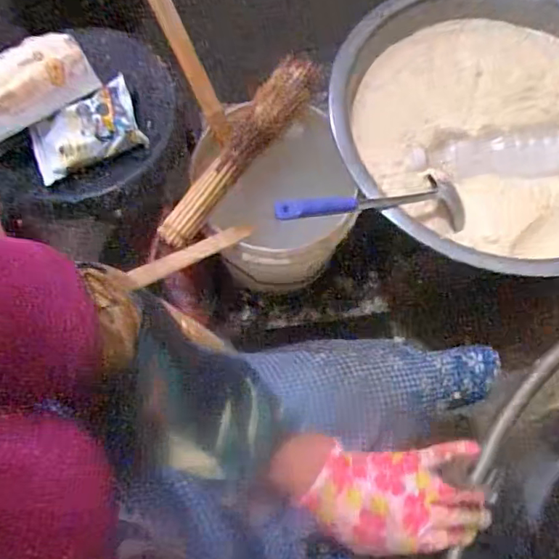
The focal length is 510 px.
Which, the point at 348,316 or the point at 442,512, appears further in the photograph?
the point at 348,316

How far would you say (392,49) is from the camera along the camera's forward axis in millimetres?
895

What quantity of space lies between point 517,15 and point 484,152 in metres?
0.288

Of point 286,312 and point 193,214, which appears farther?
point 286,312

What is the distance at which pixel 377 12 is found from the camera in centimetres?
85.2

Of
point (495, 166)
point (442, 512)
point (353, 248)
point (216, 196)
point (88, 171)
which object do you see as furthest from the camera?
point (353, 248)

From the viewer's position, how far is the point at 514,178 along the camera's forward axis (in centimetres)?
82.4

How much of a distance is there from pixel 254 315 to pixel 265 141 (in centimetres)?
34.2

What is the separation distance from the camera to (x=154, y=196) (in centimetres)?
69.4

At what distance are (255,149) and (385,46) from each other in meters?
0.338

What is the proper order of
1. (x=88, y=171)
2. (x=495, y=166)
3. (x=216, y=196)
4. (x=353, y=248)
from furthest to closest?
(x=353, y=248)
(x=495, y=166)
(x=216, y=196)
(x=88, y=171)

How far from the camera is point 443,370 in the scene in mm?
577

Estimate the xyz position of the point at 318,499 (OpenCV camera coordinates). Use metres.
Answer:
(0.032, 0.181, 0.423)

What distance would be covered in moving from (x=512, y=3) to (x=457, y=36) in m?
0.113

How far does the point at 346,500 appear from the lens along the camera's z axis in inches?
16.71

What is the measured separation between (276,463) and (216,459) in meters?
0.050

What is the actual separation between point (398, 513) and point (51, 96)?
608 millimetres

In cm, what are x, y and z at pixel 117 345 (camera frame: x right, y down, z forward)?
(-11.5, 4.7, 36.2)

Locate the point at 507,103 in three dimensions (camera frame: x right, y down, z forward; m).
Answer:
(0.386, -0.298, 0.866)

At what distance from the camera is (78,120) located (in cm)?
64.7

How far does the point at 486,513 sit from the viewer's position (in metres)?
0.458

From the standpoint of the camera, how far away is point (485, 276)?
2.977ft

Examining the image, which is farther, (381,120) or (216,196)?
(381,120)
